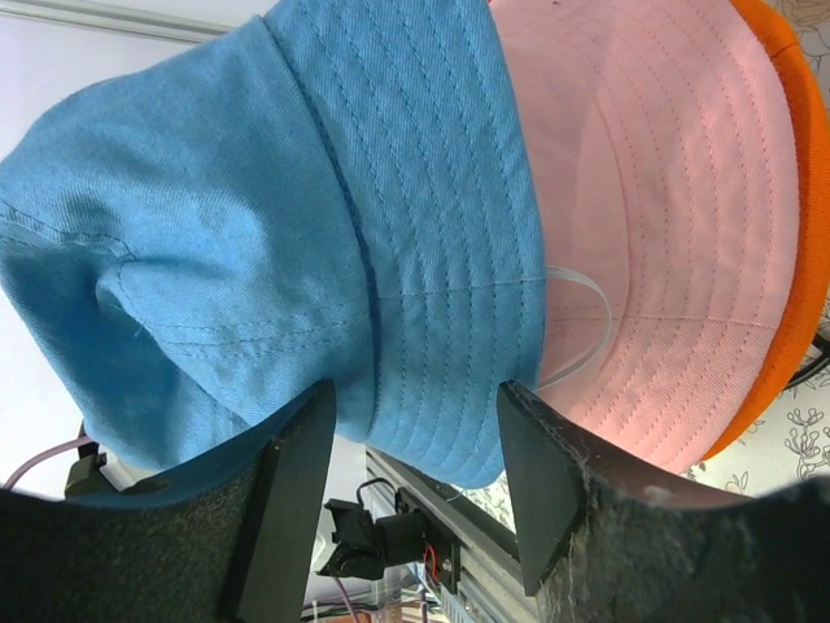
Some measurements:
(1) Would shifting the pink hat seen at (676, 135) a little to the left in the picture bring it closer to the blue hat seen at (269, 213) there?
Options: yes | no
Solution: yes
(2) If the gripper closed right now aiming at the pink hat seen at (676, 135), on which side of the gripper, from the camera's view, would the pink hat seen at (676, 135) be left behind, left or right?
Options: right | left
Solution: right
